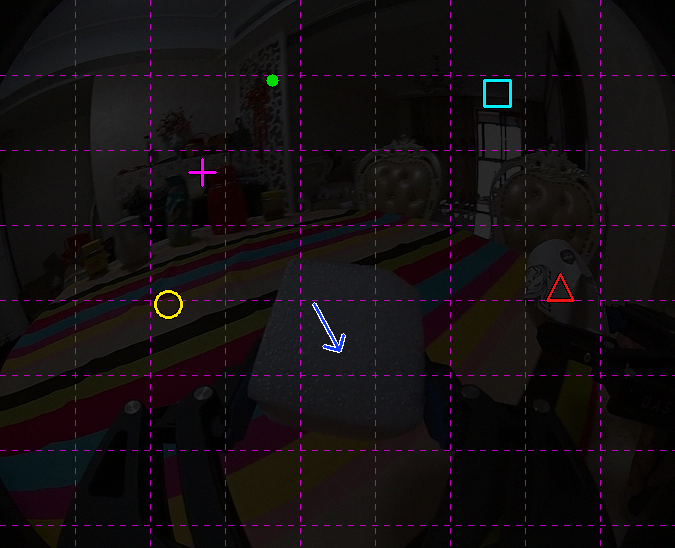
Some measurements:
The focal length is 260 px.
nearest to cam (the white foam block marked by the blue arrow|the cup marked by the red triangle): The white foam block.
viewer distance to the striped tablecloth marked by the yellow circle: 0.41 m.
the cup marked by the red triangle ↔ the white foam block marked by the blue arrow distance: 0.14 m.
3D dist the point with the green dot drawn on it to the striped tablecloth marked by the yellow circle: 2.63 m.
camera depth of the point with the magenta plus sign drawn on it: 2.21 m.
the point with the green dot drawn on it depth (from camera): 2.02 m.
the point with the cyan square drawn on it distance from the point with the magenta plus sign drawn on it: 4.94 m.
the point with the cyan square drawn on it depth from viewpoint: 3.15 m.
